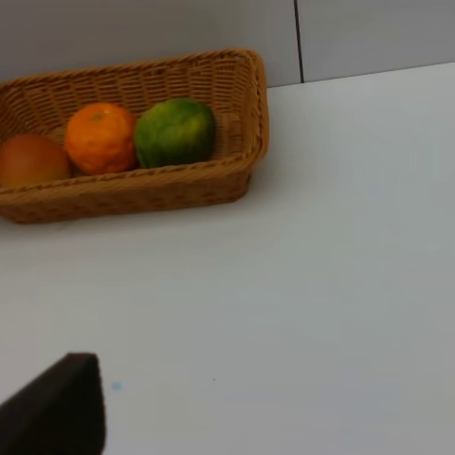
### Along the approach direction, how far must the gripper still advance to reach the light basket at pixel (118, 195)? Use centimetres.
38.4 centimetres

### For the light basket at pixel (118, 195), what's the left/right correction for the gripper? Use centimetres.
14.4 centimetres to the left

